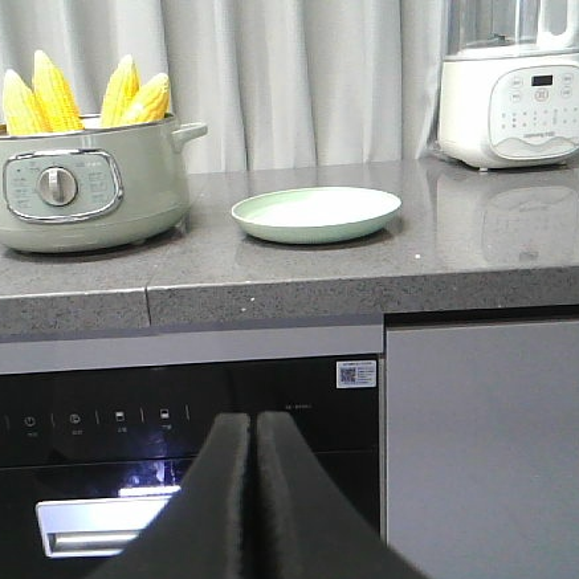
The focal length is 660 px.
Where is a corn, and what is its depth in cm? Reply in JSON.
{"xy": [52, 89], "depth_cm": 82.8}
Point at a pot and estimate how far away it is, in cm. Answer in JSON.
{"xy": [93, 188], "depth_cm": 68.1}
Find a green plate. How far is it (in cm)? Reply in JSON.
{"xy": [309, 215], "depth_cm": 80.9}
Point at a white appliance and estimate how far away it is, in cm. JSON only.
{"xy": [514, 82], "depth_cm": 94.5}
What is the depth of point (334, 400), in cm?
67.1
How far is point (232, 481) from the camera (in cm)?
9.1
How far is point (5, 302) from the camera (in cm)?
62.5
